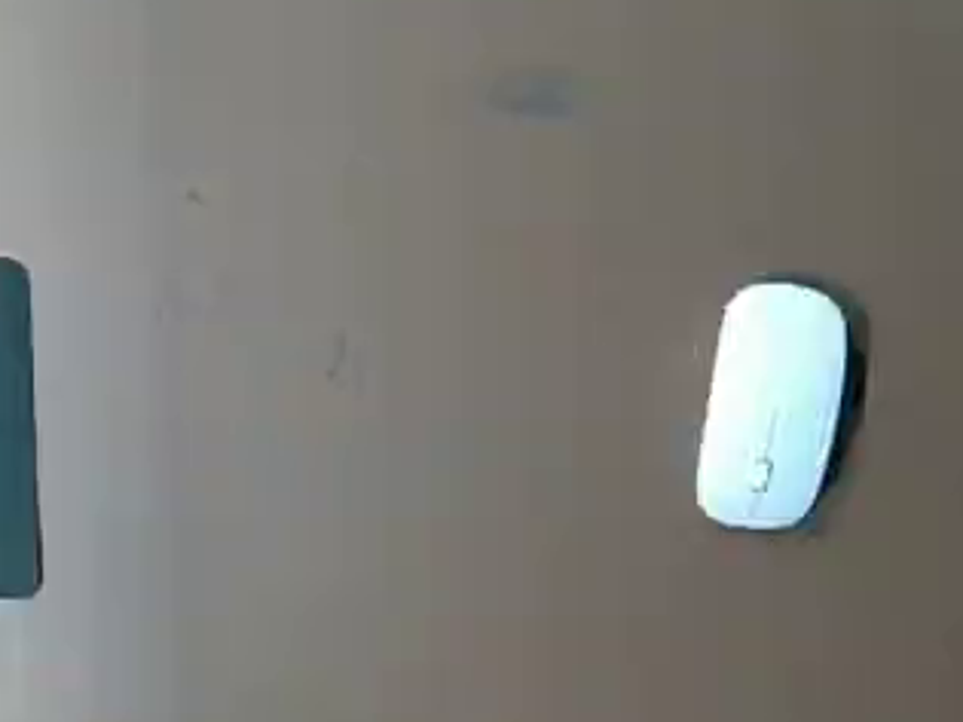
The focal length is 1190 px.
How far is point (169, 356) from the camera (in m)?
0.56
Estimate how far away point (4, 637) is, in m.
0.58
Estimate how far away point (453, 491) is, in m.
0.56
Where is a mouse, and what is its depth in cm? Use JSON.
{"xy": [774, 402], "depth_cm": 52.7}
